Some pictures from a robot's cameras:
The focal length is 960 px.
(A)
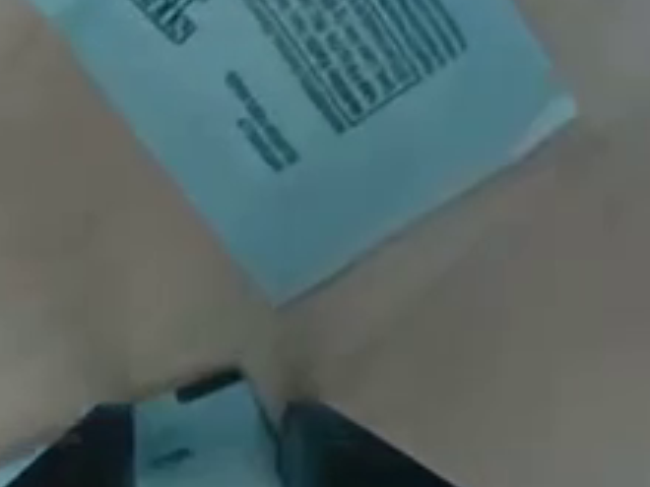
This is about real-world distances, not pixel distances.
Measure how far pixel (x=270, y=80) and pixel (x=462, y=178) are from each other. 0.8in
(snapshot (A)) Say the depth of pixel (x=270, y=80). 3.6in
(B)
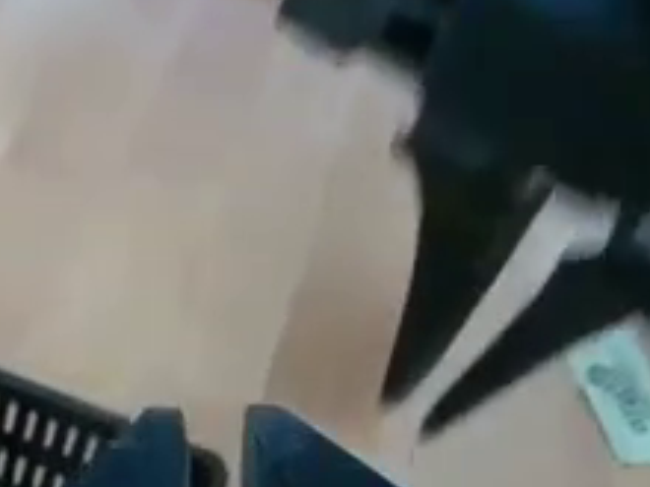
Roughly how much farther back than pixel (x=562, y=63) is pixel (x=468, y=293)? 3.0in
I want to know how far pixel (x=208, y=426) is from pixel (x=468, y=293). 4.9in
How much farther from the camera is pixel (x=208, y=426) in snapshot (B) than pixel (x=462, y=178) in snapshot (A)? 10.3in
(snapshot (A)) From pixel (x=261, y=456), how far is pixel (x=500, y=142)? 1.6in
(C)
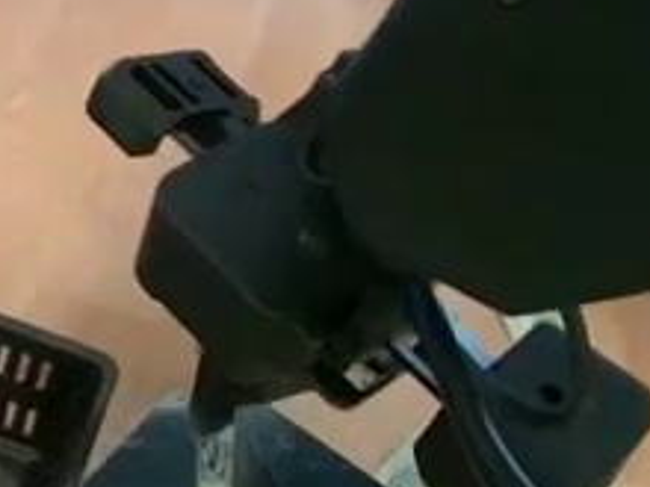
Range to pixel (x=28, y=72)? 16.3in
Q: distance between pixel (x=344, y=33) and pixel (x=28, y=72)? 6.7in
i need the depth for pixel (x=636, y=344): 17.4in
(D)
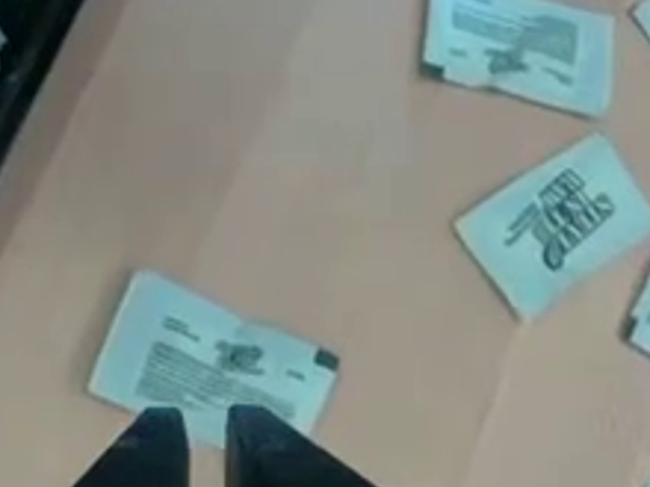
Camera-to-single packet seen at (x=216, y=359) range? 9.9in
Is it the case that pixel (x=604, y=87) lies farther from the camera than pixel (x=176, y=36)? yes
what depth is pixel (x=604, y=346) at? 11.9in
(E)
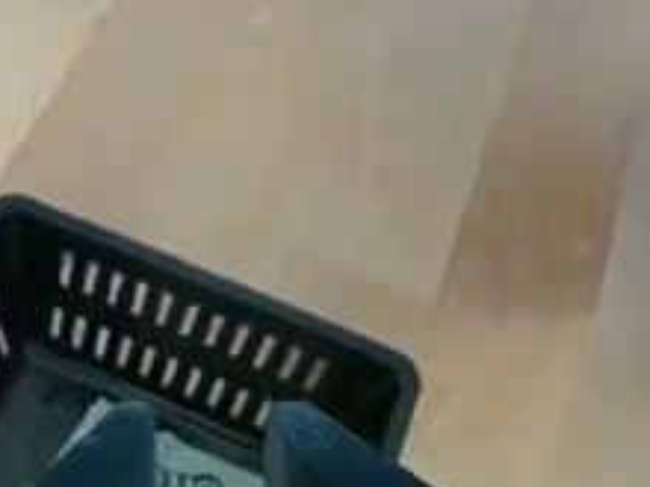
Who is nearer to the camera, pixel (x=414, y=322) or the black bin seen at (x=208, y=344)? the black bin seen at (x=208, y=344)
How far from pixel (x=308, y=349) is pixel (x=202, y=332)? 1.1in
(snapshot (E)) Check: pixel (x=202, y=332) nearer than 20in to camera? yes
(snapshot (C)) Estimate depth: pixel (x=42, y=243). 14.3in
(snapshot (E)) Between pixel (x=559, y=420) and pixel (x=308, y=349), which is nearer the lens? pixel (x=308, y=349)
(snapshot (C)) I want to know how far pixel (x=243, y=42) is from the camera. 18.7in
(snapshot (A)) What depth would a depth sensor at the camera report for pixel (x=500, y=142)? 3.8in
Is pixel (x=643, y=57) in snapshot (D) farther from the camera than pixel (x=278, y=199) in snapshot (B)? no
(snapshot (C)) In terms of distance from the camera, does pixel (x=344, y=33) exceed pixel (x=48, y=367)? yes
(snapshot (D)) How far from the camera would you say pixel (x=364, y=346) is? 10.7in
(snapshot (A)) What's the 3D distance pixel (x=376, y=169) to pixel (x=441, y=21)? 0.6in
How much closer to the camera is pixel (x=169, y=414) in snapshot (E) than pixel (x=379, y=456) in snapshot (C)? 3.8in
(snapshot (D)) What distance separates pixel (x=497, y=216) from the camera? 11.7in
